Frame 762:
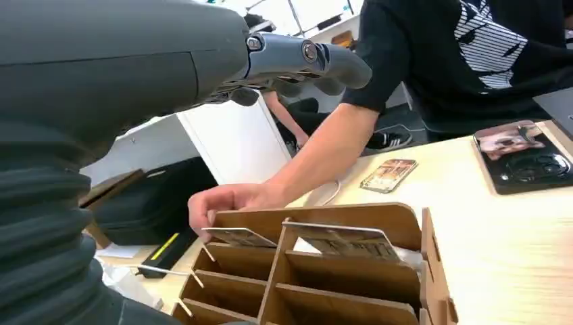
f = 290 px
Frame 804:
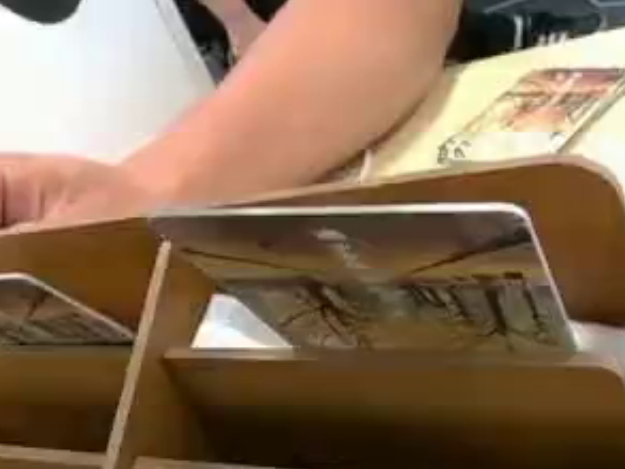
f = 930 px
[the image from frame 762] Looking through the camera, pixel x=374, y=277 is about 18.5 centimetres away.
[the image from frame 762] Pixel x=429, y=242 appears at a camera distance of 17.4 centimetres.
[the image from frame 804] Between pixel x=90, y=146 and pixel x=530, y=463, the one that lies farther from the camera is pixel x=90, y=146.
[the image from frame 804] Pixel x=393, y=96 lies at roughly 50.2 centimetres from the camera.
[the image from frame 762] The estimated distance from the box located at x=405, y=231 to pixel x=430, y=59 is 51.4 centimetres.
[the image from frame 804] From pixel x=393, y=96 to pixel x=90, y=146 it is 16.6 centimetres.
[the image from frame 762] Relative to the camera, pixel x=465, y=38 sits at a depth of 55.6 centimetres.
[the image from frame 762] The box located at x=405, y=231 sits 19.6 centimetres from the camera.
